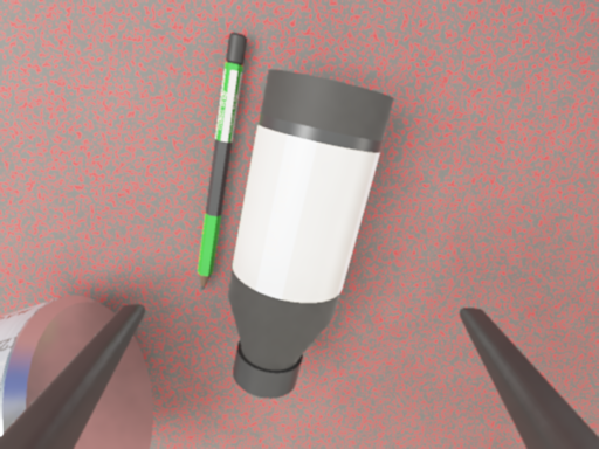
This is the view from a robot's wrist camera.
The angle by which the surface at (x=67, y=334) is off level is 90°.
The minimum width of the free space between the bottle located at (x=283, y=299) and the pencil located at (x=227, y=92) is 0.6 in.
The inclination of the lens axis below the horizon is 71°.
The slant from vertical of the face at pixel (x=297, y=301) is 84°.
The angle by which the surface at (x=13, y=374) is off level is 68°.
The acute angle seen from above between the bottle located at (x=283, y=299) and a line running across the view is 78°.
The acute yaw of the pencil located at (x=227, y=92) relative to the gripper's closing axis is 79°.
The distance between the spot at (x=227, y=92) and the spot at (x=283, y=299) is 3.3 in.
